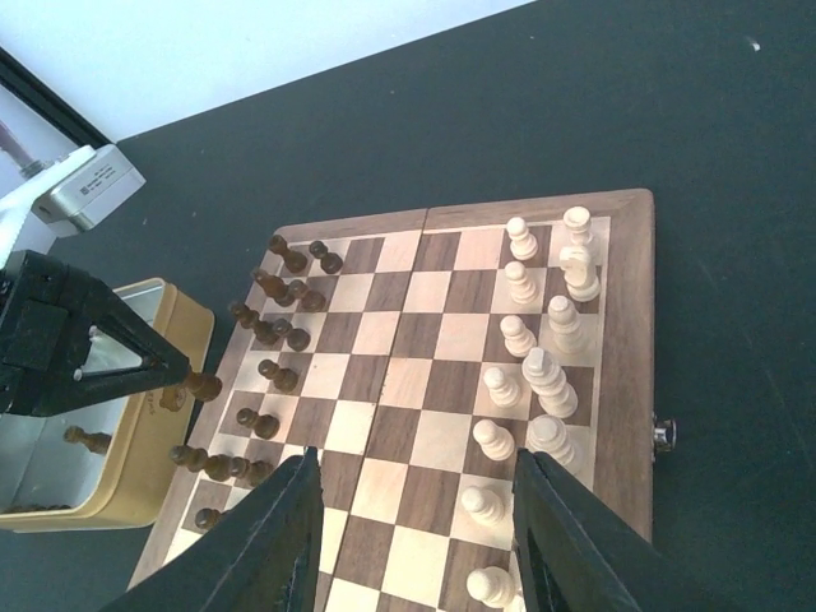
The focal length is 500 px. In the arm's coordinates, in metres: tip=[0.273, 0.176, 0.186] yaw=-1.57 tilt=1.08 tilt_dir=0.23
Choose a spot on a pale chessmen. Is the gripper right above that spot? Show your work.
Pale chessmen: pixel (545, 375)
Spot straight below the gripper: (567, 572)
Gap right in the picture ~ 0.013 m (measured parallel to the ground, though from here the point appears left of the landing spot)
Gap up in the picture ~ 0.067 m
Picture right, in the arm's axes = (cos(yaw), sin(yaw)) = (cos(-1.57), sin(-1.57)) = (0.001, -1.000)
Picture up, in the arm's axes = (-sin(yaw), cos(yaw)) = (1.000, 0.001)
Move = gap right * picture right + gap up * picture up = 0.013 * (0.001, -1.000) + 0.067 * (1.000, 0.001) = (0.067, -0.013) m
Goal = tip + move = (0.273, 0.176) + (0.067, -0.013) = (0.340, 0.163) m
Length of the move = sqrt(0.067**2 + (-0.013)**2) = 0.068 m
Lined up (within 0.02 m)? 0.068 >= 0.02, so no
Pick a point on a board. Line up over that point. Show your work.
Board: pixel (389, 398)
Spot straight below the gripper: (567, 572)
Gap right in the picture ~ -0.081 m
Gap up in the picture ~ 0.091 m
Picture right, in the arm's axes = (cos(yaw), sin(yaw)) = (cos(-1.57), sin(-1.57)) = (0.001, -1.000)
Picture up, in the arm's axes = (-sin(yaw), cos(yaw)) = (1.000, 0.001)
Move = gap right * picture right + gap up * picture up = -0.081 * (0.001, -1.000) + 0.091 * (1.000, 0.001) = (0.091, 0.081) m
Goal = tip + move = (0.273, 0.176) + (0.091, 0.081) = (0.364, 0.257) m
Length of the move = sqrt(0.091**2 + 0.081**2) = 0.122 m
Lined up already (within 0.02 m)? 0.122 >= 0.02, so no
